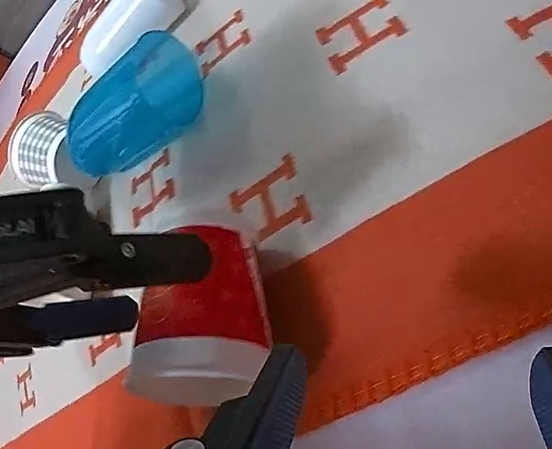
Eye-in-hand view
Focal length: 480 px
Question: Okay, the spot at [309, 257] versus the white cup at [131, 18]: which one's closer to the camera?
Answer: The spot at [309, 257], it seems.

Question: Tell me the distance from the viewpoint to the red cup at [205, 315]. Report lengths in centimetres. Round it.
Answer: The camera is 19 centimeters from the red cup at [205, 315].

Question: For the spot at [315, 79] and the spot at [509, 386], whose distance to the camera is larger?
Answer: It would be the spot at [315, 79].

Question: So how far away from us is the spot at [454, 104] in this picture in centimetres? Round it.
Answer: Estimated at 20 centimeters.

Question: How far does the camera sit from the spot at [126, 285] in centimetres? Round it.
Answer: Around 17 centimeters.

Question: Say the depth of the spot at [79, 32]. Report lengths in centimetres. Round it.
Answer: About 59 centimeters from the camera.

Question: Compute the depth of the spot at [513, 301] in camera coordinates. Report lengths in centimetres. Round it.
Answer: 16 centimeters from the camera.

